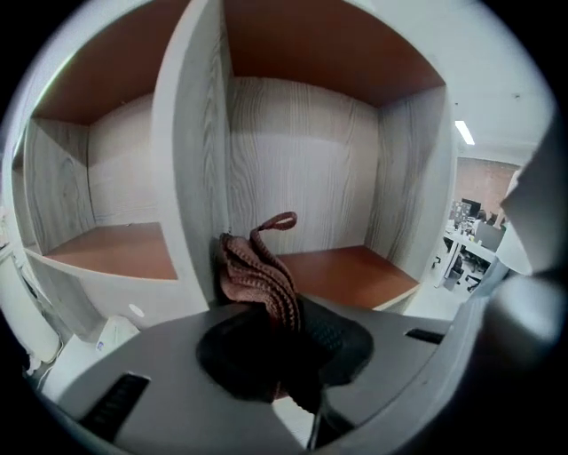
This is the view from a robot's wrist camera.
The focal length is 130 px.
farther from camera: the spot at column 264, row 138 or the spot at column 287, row 317?
spot at column 264, row 138
Depth-wise, the spot at column 248, row 180 or the spot at column 284, row 276: which comes first?
spot at column 284, row 276
Depth reading at the bunched brown cloth near column 257, row 271 in cm? Digits only.
8.7
Distance, the bunched brown cloth near column 257, row 271 to the spot at column 284, row 276 in cm? Digits only.
1.9
In this image, which is closer: the spot at column 383, row 177 or the spot at column 400, row 187?
spot at column 400, row 187
Let me check the distance from the spot at column 373, row 118 to the spot at column 264, row 138. Give it in cm. Digits only.
19.8
What is the depth value of the spot at column 373, row 118 in cm? Digits only.
17.2
